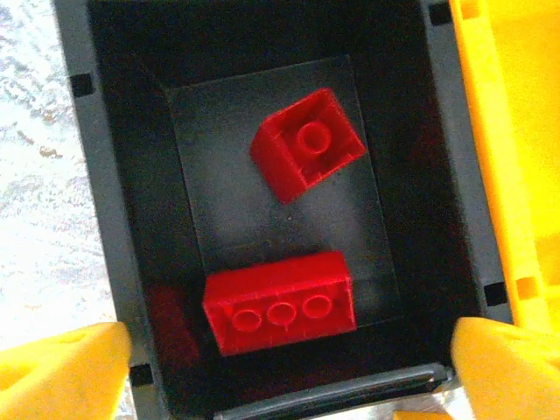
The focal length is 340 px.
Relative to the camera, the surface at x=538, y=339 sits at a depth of 7.4 centimeters.
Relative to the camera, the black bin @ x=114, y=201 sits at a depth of 10.4 centimeters.
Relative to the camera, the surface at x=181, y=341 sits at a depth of 12.9 centimeters.
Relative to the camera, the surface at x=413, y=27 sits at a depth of 11.3 centimeters.
